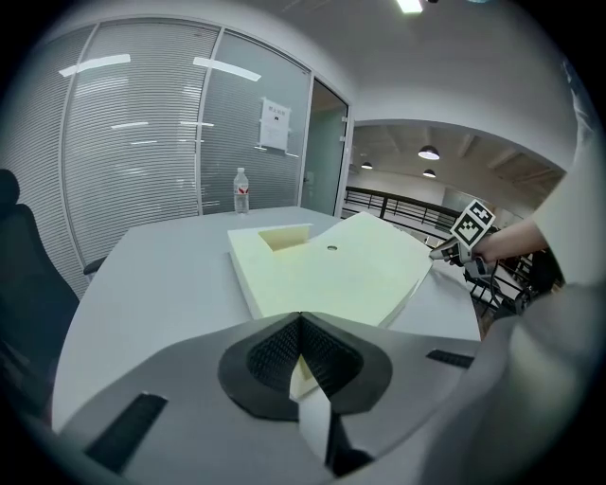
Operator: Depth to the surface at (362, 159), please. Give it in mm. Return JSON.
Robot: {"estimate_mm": 3928}
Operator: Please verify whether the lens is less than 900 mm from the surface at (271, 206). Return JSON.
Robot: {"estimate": false}
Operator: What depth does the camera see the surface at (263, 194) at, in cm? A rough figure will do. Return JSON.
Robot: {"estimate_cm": 137}
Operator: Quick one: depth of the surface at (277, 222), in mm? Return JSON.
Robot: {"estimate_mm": 624}
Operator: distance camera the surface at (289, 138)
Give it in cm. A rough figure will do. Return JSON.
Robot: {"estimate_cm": 130}
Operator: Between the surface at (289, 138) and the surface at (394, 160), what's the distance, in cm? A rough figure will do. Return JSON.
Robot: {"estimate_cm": 379}
